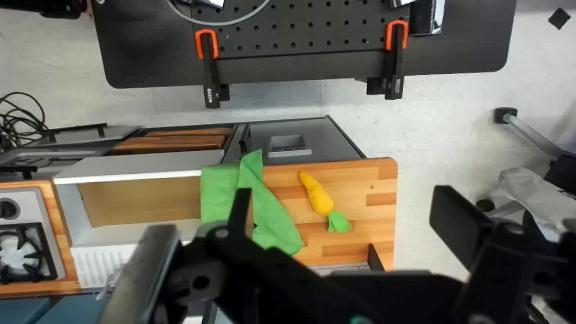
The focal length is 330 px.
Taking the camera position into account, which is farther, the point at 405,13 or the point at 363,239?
the point at 363,239

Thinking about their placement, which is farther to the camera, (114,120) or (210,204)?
(114,120)

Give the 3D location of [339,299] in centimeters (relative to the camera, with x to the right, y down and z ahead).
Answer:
(1.2, 3.1, 7.5)

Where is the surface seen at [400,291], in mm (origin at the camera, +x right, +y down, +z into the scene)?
(30, 35, 89)

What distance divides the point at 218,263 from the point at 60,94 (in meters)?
1.360

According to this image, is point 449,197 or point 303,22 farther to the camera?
point 303,22

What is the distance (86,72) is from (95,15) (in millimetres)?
789

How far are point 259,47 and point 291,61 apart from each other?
51 millimetres

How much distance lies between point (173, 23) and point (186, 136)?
22.62 inches

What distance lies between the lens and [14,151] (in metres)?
0.943

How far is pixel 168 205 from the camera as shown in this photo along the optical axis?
2.687 ft

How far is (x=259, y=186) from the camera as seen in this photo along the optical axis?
0.686 meters

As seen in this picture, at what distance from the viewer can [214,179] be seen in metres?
0.690

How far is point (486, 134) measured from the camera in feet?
4.112

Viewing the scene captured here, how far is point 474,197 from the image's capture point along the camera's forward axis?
4.384ft

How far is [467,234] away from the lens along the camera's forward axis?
132mm

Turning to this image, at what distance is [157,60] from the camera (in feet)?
1.678

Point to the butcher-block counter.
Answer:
[371, 229]
